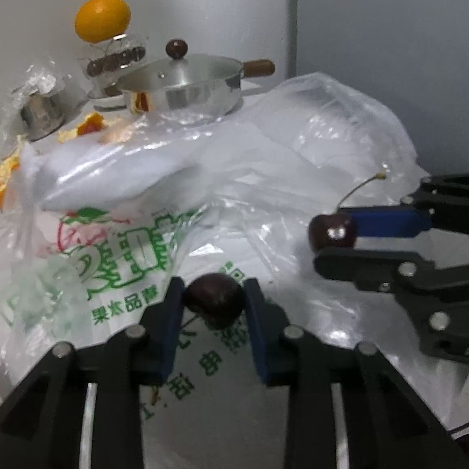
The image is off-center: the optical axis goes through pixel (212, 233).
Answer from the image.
Compute the position of the dark cherry relative to the camera in inches. Axis convention: x right, y down, z forward.
Answer:
(0.0, 1.3, 4.2)
